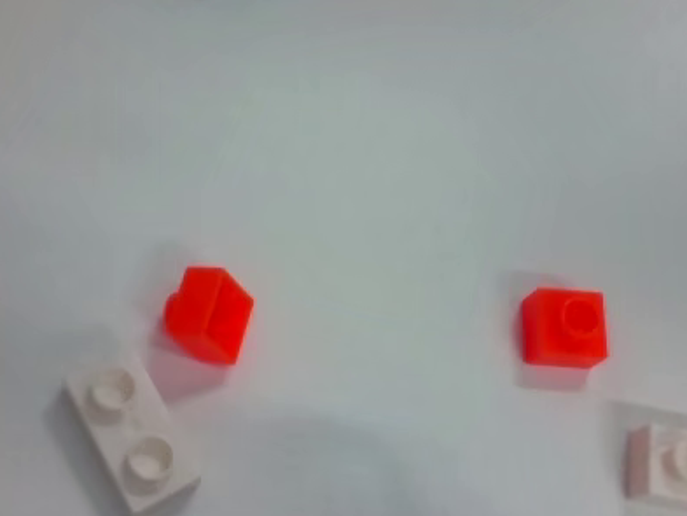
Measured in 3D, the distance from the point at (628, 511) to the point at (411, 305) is six centimetres.
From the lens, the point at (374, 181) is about twenty-five centimetres away.
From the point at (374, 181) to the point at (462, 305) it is four centimetres.
